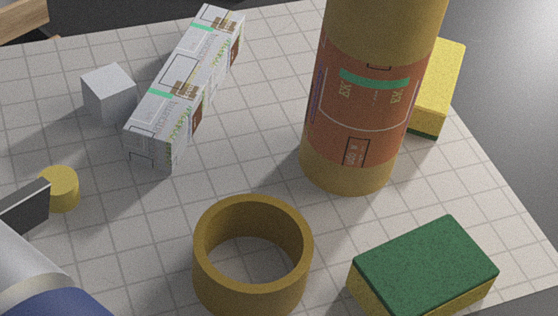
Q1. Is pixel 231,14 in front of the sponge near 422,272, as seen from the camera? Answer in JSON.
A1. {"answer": false}

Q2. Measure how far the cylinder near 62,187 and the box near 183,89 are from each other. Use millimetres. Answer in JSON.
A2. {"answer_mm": 142}

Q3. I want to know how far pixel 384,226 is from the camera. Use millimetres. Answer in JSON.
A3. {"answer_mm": 648}

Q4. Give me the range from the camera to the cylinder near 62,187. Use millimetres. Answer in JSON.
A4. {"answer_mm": 610}

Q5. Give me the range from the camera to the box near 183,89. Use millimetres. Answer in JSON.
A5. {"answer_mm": 678}

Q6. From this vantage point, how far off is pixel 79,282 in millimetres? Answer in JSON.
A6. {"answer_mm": 582}

